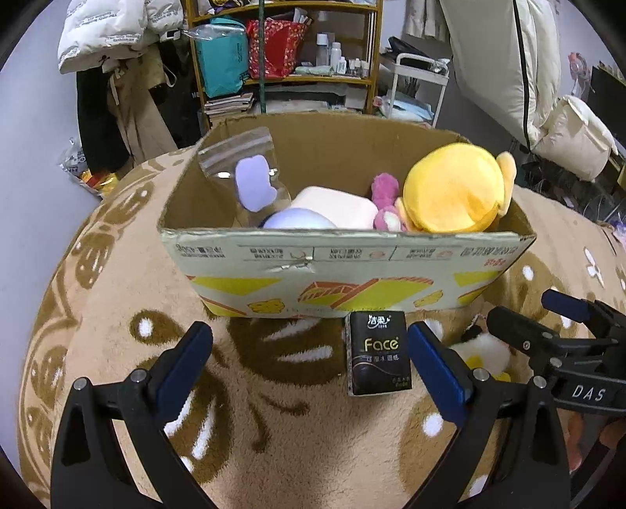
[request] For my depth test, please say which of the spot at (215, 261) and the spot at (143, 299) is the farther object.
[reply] spot at (143, 299)
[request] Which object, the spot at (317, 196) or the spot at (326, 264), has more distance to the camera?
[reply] spot at (317, 196)
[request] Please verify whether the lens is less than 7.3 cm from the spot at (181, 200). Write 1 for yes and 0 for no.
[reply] 0
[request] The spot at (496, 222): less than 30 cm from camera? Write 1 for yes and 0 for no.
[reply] 1
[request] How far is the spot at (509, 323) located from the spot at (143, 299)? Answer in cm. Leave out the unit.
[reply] 29.7
